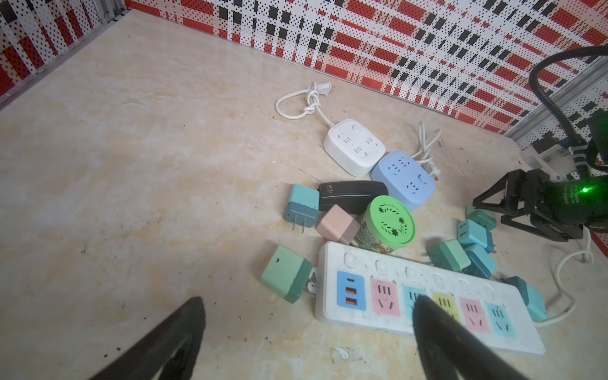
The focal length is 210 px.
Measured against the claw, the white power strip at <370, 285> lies right.
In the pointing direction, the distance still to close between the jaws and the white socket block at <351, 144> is 306 millimetres.
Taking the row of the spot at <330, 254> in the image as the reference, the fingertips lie below it.
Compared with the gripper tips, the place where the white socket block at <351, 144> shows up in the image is higher.
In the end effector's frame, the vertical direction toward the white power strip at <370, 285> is down.
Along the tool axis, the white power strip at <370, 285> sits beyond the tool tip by 109 millimetres.
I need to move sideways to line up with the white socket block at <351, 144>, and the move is 80 millimetres right.
